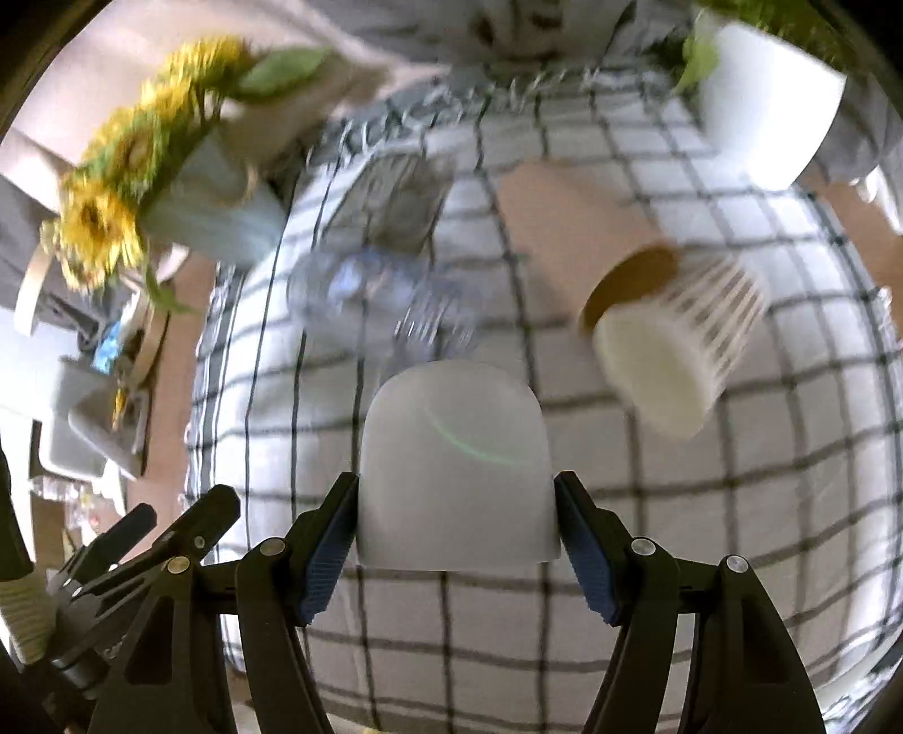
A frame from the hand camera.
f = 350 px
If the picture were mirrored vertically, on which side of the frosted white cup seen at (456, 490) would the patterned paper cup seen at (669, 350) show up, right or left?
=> right
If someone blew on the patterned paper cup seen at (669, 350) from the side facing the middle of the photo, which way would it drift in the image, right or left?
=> right
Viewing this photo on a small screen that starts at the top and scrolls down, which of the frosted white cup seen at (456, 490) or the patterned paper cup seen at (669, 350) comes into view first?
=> the patterned paper cup
